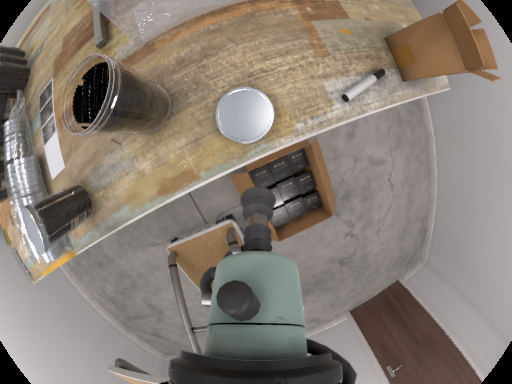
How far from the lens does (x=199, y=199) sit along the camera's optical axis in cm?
107.9

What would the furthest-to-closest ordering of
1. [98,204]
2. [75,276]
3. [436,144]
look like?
1. [75,276]
2. [436,144]
3. [98,204]

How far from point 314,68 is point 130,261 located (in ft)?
5.564

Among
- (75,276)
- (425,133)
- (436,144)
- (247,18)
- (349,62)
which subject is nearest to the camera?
(247,18)

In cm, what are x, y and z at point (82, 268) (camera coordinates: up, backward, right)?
(-84.9, -116.8, -192.4)

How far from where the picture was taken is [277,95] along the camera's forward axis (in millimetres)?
257

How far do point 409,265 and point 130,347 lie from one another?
396.1 centimetres

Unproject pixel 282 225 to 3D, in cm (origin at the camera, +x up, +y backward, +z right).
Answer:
(-19.5, -101.8, 15.4)

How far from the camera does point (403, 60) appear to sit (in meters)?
0.216

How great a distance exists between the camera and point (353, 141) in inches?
41.71

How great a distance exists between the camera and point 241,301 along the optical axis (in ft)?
0.142

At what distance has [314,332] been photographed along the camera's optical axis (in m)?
1.597

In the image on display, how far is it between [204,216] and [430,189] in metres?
2.211

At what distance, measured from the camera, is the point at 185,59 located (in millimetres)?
223

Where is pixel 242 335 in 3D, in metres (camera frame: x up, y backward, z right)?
(-0.044, -0.042, -0.004)

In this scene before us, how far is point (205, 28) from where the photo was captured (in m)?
0.207

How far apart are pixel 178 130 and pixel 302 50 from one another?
0.835 ft

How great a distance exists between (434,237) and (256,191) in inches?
98.98

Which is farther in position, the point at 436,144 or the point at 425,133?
the point at 425,133

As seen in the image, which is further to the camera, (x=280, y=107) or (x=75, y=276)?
(x=75, y=276)

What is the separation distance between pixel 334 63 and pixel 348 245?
1416mm

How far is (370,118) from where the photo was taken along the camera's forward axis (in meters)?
1.019

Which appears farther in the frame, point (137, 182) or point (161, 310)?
point (161, 310)
